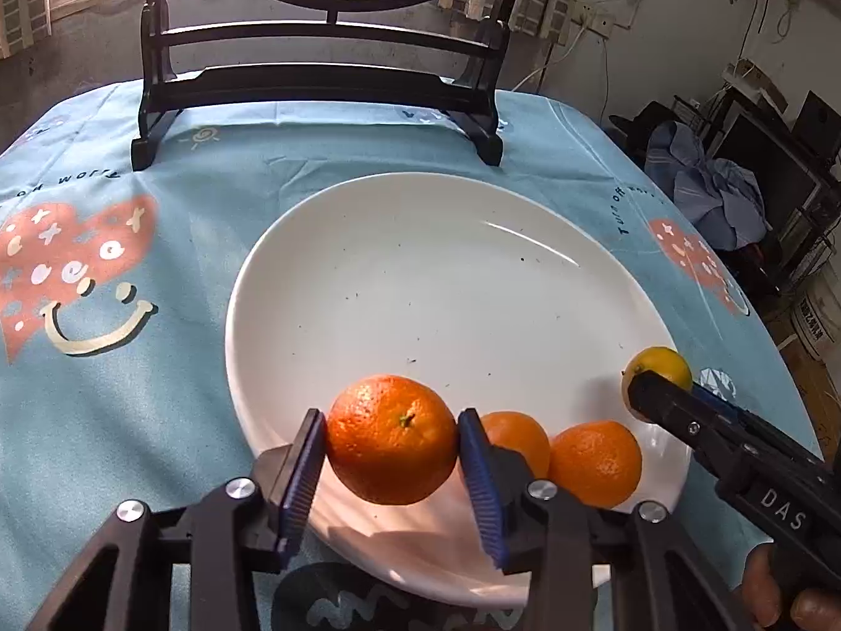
> Is the breadth of the orange smaller than 1.7 cm?
no
> Please tell me whether the white plate or the blue tabletop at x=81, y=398 is farther from the camera.
The white plate lies farther out.
> From the camera, how far is the orange?
About 10.5 cm.
> How much is the distance from the white plate at x=428, y=274 to the blue tabletop?
That's roughly 20.8 cm.
